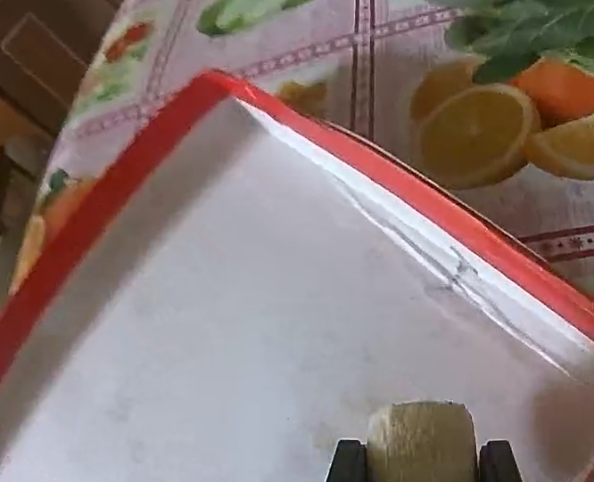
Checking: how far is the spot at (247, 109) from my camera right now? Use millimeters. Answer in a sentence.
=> The spot at (247, 109) appears at a camera distance of 221 millimeters.
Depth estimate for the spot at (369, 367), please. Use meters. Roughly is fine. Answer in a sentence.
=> Seen from the camera, the spot at (369, 367) lies at a depth of 0.16 meters.
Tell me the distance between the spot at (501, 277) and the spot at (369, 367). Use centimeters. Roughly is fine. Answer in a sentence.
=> The segment joining the spot at (501, 277) and the spot at (369, 367) has a length of 5 centimeters.
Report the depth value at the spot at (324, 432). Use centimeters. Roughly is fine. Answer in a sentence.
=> In this image, the depth of the spot at (324, 432) is roughly 15 centimeters.
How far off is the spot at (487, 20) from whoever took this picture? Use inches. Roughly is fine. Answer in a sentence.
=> The spot at (487, 20) sits 8 inches from the camera.
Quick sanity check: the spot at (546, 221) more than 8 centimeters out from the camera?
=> Yes
